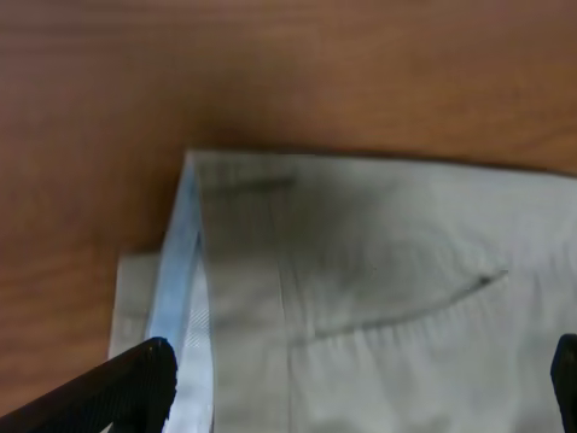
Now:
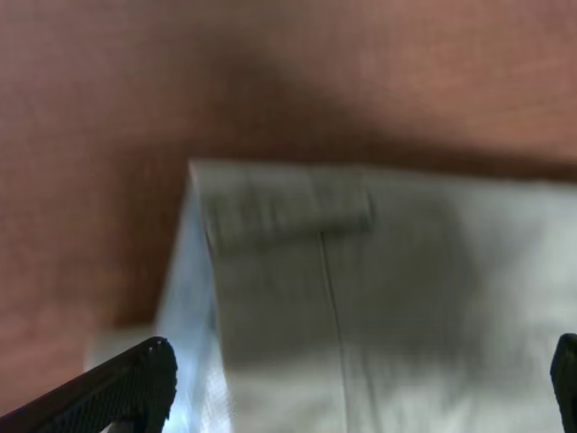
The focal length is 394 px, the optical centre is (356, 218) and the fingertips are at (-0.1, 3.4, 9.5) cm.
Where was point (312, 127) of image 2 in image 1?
[261, 133]
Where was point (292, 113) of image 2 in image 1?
[249, 125]
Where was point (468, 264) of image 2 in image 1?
[352, 205]
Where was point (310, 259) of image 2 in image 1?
[259, 203]
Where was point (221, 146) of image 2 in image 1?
[207, 140]
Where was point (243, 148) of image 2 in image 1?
[220, 144]
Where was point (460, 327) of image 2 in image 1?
[349, 242]
